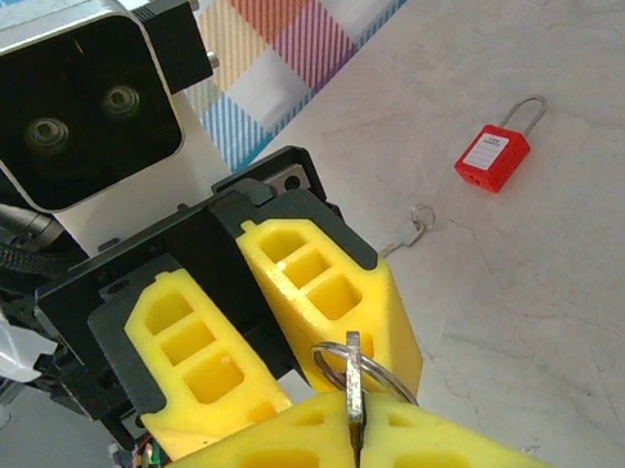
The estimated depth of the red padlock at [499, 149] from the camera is 38.4 cm.
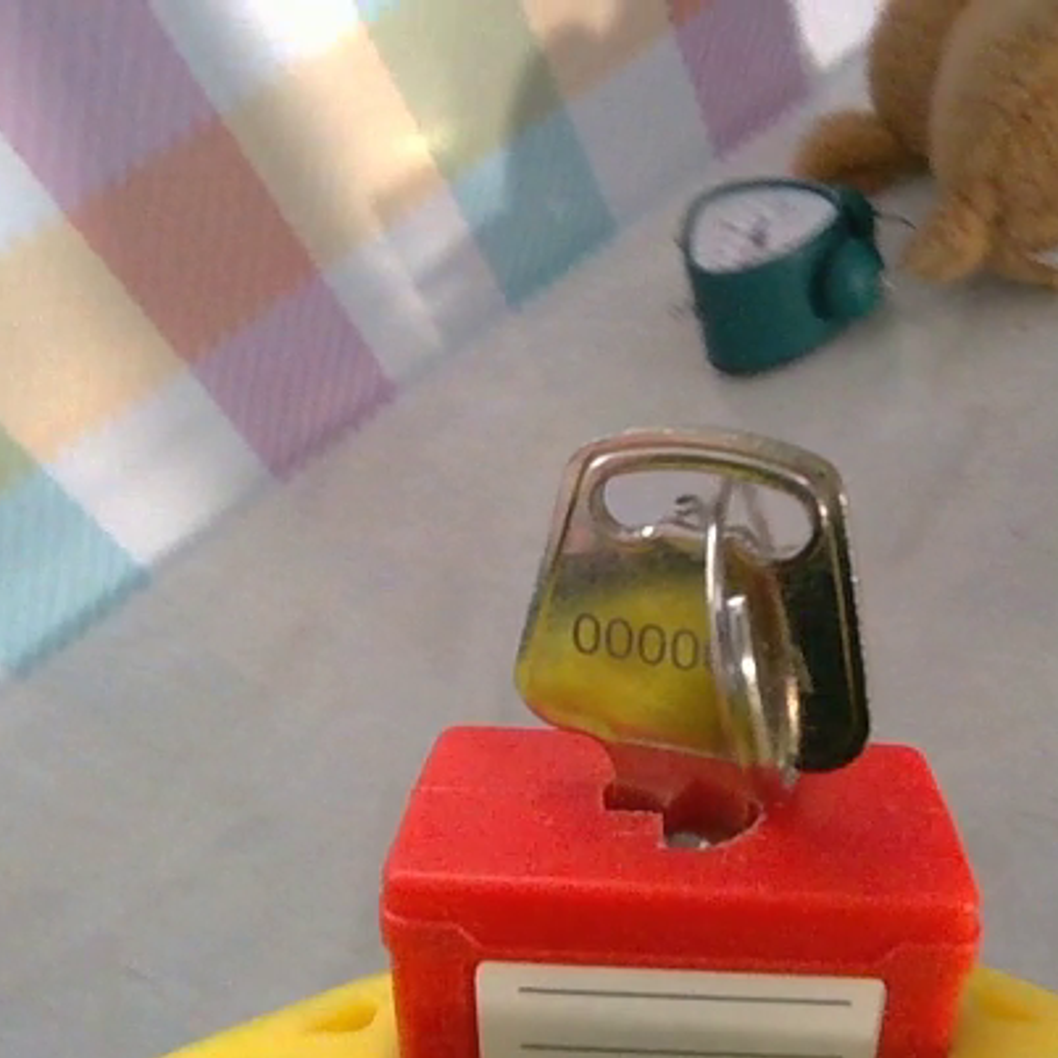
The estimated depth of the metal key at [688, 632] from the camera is 6.6 cm.
